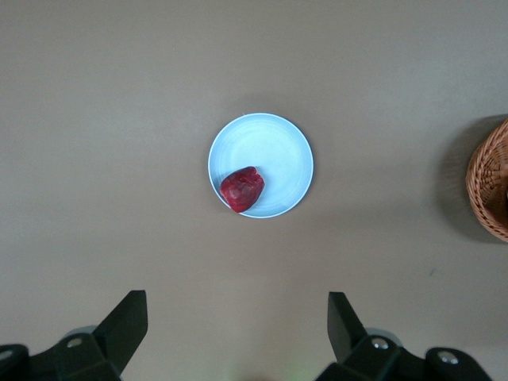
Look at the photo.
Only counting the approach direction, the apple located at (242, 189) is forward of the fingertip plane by 38.2 cm.
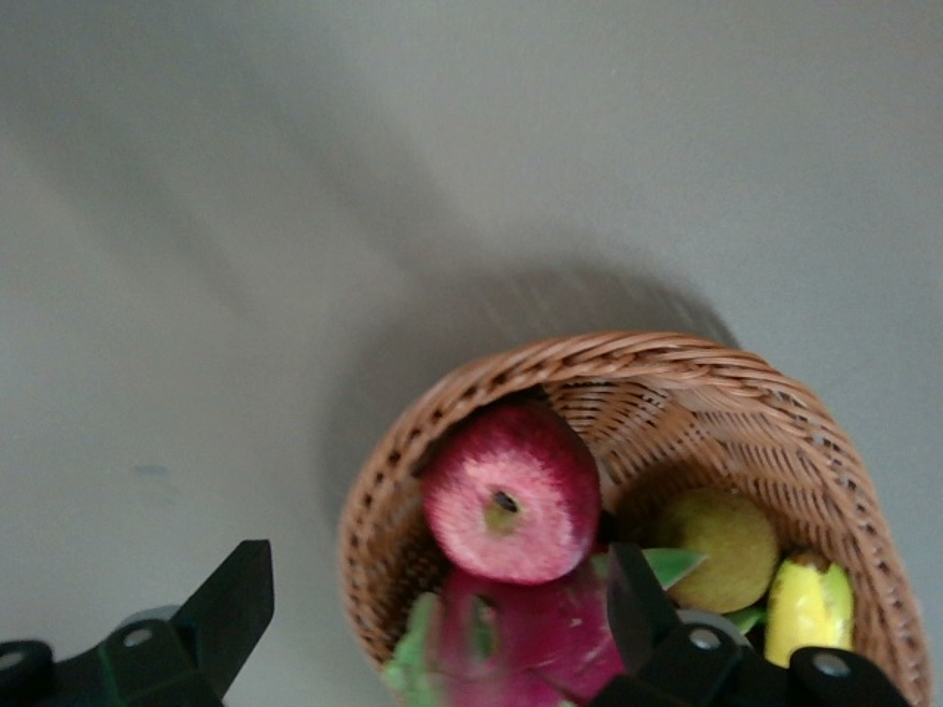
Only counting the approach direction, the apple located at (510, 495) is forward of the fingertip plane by 5.8 cm.
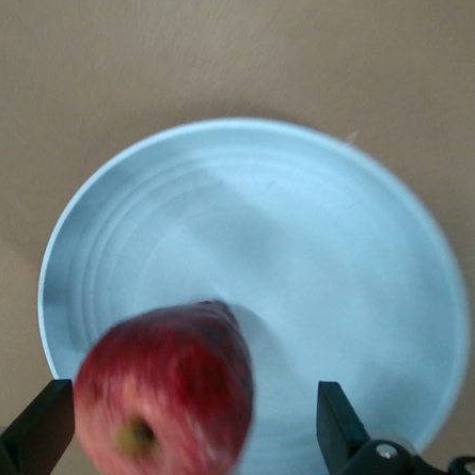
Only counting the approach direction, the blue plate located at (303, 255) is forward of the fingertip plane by 4.2 cm.
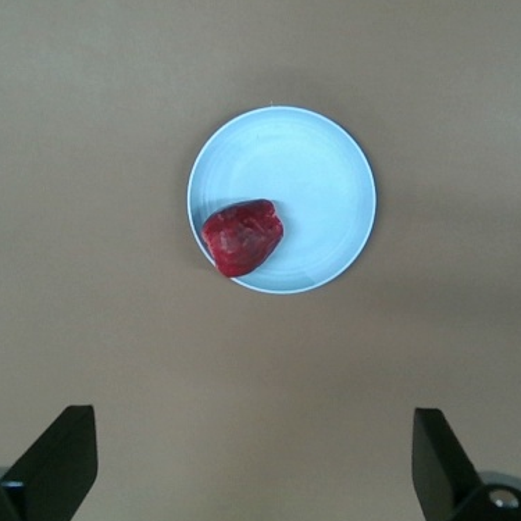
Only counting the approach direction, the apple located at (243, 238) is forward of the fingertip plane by 36.4 cm.
